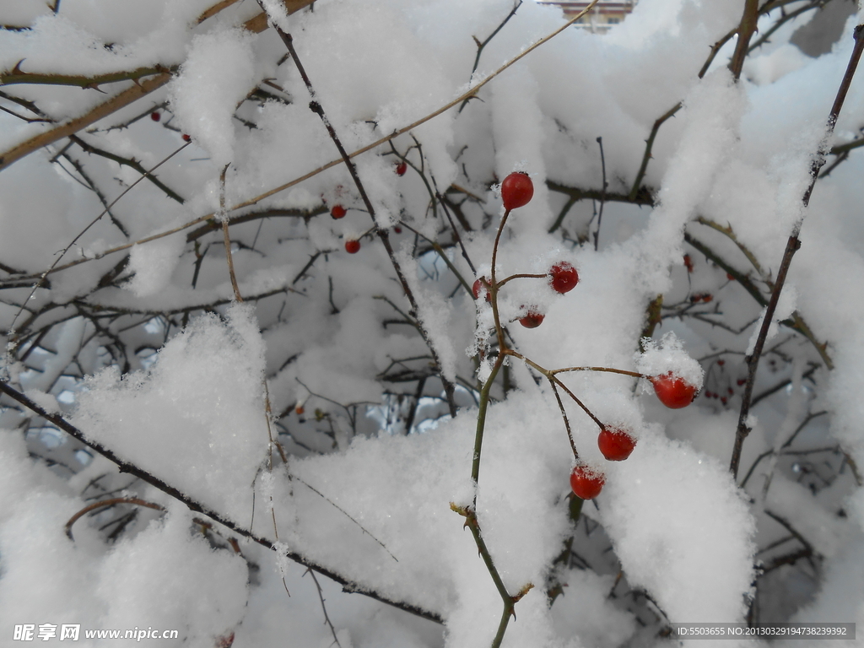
width of the snow clump on berry at (668, 360) (mm): 14
greater camera distance (the dried stem at (369, 207), the snow clump on berry at (668, 360)): dried stem
object width the cluster of red berry at (533, 317) (mm): 46
